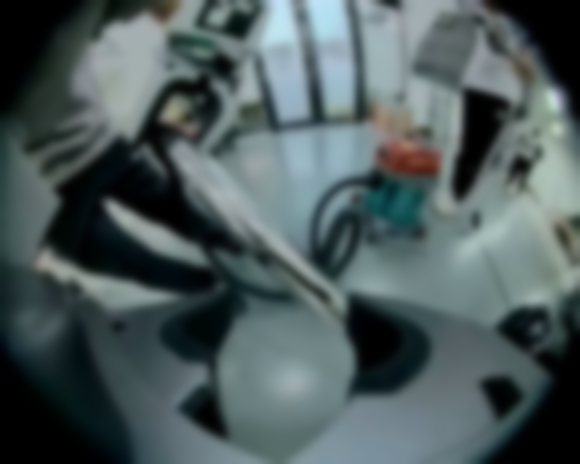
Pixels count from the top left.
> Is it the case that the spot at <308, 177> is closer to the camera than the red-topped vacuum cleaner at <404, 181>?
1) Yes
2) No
2)
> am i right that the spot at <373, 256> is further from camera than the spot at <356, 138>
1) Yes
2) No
2)
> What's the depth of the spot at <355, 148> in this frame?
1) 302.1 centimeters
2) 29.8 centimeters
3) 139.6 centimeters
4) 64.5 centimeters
3)
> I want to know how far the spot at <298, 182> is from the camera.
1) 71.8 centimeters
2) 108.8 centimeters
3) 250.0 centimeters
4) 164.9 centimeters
2)
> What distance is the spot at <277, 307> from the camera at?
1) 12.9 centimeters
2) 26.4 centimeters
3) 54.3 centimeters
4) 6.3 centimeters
3)
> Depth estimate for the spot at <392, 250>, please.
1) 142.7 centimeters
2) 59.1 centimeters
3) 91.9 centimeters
2)
